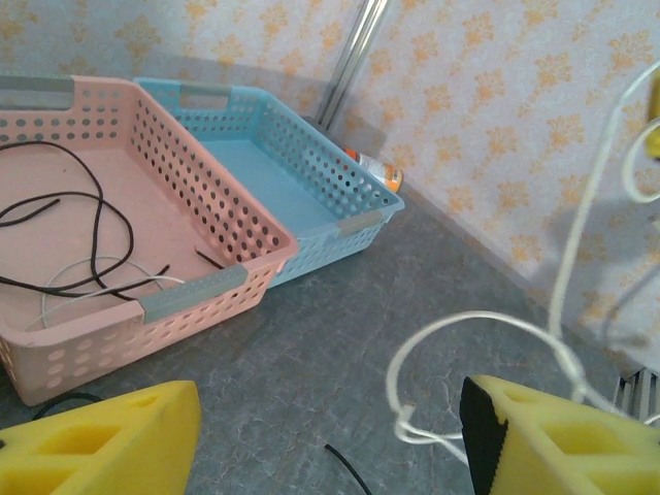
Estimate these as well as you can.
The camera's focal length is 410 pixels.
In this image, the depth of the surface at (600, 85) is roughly 584 mm.
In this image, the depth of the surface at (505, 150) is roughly 683 mm.
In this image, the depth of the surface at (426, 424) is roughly 365 mm.
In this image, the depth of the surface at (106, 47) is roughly 507 mm.
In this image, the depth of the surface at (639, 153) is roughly 572 mm.
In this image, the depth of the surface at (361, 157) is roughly 652 mm.
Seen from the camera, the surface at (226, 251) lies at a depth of 401 mm.
